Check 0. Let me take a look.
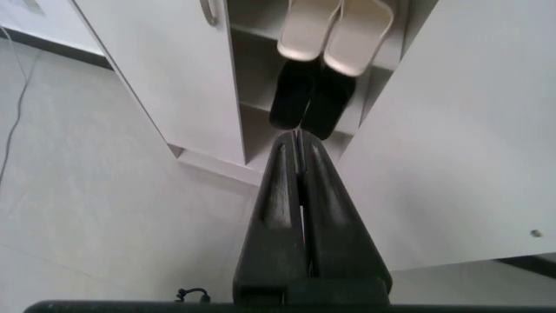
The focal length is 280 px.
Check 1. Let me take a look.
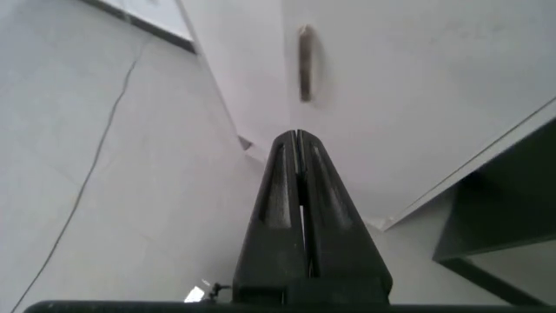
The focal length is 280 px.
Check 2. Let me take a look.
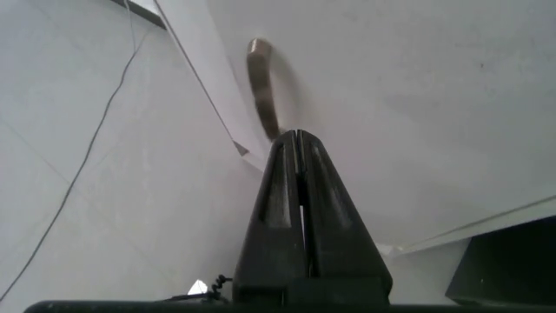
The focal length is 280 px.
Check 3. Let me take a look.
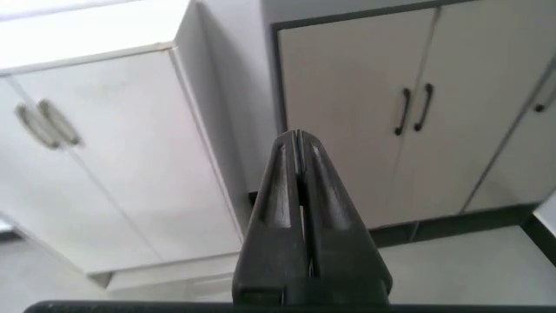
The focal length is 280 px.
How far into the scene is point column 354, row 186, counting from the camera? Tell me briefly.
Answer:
Depth: 763 millimetres.
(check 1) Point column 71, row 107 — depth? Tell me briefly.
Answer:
I'd estimate 1240 millimetres.
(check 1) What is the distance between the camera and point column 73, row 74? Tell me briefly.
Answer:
The camera is 1318 millimetres from point column 73, row 74.
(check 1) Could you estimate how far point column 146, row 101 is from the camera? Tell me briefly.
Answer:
Roughly 1179 millimetres.
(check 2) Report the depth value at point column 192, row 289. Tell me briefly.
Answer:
Looks like 817 millimetres.
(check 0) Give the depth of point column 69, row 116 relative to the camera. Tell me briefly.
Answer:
I'd say 1073 millimetres.
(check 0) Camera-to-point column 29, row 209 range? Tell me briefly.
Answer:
Maybe 953 millimetres.
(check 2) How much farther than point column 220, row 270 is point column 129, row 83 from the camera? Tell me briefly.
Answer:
It's 326 millimetres farther away.
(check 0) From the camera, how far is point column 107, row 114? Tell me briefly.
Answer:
1067 millimetres from the camera.
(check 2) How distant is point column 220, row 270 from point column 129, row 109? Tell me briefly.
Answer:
approx 705 millimetres
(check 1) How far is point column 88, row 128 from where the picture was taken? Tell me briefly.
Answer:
Point column 88, row 128 sits about 1180 millimetres away.
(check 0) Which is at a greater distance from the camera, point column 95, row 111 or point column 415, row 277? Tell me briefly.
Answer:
That would be point column 95, row 111.
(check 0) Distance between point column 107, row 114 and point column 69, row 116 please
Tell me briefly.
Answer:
I get 147 millimetres.
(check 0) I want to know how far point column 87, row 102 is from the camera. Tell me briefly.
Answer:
Roughly 1083 millimetres.
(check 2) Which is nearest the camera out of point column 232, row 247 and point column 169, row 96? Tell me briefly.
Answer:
That would be point column 232, row 247.
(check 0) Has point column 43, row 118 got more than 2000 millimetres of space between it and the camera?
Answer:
no
